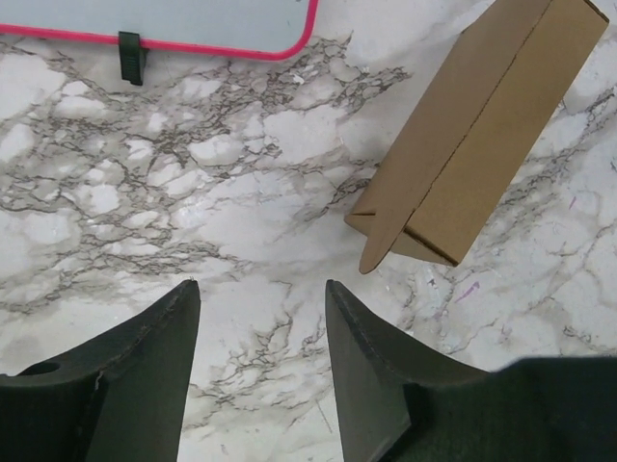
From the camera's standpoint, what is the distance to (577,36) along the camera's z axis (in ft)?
0.84

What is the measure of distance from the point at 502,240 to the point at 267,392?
23.2 cm

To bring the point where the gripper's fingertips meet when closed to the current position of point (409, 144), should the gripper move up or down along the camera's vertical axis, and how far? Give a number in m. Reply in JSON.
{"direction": "up", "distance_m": 0.079}

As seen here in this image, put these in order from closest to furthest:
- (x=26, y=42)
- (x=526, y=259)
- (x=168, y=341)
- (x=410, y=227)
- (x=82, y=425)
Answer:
(x=82, y=425), (x=168, y=341), (x=410, y=227), (x=26, y=42), (x=526, y=259)

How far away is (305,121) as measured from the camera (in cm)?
32.5

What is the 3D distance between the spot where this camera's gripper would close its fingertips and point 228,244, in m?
0.17

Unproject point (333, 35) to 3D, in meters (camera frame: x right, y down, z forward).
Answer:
(0.019, -0.152, 0.327)

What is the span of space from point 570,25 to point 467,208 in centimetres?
12.4

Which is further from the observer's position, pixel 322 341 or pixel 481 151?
pixel 322 341

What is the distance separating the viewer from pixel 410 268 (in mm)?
346

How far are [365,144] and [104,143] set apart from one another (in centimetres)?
19.8

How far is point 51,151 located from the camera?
28.8 cm

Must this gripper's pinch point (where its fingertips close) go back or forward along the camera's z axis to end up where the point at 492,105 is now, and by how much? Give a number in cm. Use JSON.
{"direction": "forward", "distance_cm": 10.0}

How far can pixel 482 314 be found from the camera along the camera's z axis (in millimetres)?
361

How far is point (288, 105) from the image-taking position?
0.32 meters

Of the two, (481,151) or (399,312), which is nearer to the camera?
(481,151)

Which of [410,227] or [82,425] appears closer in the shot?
[82,425]

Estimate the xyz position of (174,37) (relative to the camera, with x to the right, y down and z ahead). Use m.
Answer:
(-0.088, -0.128, 0.271)

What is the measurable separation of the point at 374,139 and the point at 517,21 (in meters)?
0.12

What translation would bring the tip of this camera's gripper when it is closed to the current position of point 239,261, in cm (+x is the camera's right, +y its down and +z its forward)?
(-3.6, 0.3, 17.0)

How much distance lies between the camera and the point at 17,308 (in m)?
0.29

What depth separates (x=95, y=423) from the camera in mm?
61

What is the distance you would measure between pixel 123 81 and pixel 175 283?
0.15 metres

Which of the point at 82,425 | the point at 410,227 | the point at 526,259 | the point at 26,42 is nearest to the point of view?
the point at 82,425

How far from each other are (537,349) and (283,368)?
223 millimetres

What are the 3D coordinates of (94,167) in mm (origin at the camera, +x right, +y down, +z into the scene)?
(-156, -46, 295)

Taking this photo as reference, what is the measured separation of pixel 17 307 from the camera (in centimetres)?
28.7
